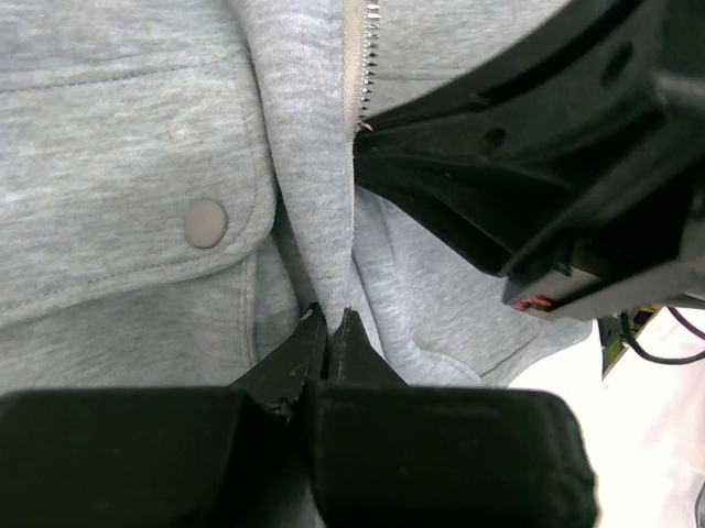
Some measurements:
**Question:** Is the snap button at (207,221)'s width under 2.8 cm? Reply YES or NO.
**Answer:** YES.

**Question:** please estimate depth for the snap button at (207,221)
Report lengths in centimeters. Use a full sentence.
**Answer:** From where the picture was taken, the snap button at (207,221) is about 14.2 cm away.

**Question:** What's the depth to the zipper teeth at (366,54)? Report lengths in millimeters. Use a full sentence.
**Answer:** The depth of the zipper teeth at (366,54) is 133 mm.

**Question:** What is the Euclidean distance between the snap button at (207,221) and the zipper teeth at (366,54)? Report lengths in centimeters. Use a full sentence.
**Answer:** Measured in 3D, the distance from the snap button at (207,221) to the zipper teeth at (366,54) is 7.3 cm.

